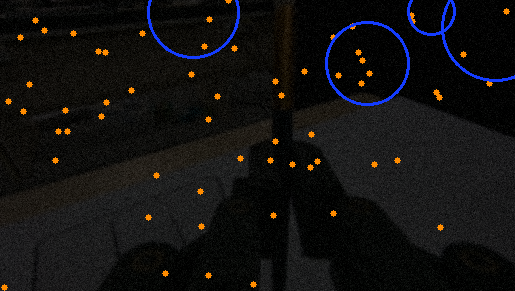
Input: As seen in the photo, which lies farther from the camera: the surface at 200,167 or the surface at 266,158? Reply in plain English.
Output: Of the two, the surface at 200,167 and the surface at 266,158, the farther is the surface at 200,167.
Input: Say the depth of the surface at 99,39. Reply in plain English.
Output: The surface at 99,39 sits 130.0 centimetres from the camera.
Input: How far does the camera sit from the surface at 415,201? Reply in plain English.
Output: The picture puts the surface at 415,201 at a depth of 34.3 centimetres.
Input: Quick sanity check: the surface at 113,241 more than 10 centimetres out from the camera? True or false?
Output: True
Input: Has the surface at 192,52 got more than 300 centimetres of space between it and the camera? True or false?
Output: False
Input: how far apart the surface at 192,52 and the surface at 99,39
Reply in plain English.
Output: The distance from the surface at 192,52 to the surface at 99,39 is 46.2 centimetres.
